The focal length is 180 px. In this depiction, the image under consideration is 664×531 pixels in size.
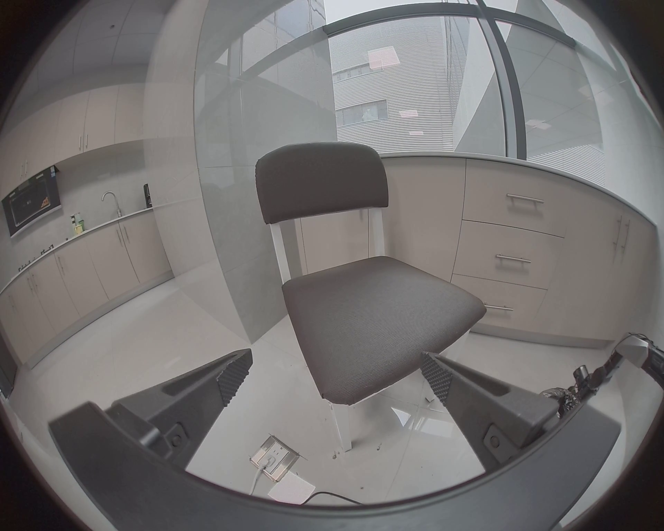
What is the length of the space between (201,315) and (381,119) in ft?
6.17

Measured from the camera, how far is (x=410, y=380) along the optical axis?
58.9 cm

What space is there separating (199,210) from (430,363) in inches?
30.13

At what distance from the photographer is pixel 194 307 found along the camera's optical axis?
111.4 centimetres

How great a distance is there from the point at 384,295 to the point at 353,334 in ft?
0.44

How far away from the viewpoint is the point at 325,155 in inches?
16.95

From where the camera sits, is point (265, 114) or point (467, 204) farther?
point (265, 114)

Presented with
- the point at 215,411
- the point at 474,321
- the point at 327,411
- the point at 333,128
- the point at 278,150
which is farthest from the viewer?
the point at 333,128

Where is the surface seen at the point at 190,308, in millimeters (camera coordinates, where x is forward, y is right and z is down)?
(1098, -1051, 320)

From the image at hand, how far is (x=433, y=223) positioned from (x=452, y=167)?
21.8 cm

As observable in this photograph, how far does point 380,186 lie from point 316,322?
1.455ft

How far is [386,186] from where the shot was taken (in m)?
0.53

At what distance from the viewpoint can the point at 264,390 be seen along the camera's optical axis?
59.1 cm

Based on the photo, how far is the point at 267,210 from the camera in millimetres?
415

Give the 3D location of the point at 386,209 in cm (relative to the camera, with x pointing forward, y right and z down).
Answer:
(69.7, 22.3, -22.7)

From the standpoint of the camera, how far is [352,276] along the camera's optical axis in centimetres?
47.0

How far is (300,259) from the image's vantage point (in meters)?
1.04

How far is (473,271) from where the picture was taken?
604 millimetres

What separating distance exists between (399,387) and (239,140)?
1.14 metres

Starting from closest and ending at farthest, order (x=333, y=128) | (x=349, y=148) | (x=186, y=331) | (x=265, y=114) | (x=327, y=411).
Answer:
1. (x=349, y=148)
2. (x=327, y=411)
3. (x=265, y=114)
4. (x=186, y=331)
5. (x=333, y=128)

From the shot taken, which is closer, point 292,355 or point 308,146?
point 308,146

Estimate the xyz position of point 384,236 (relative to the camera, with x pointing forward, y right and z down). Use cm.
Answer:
(74.8, 22.7, -12.1)

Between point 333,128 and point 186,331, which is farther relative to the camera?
point 333,128
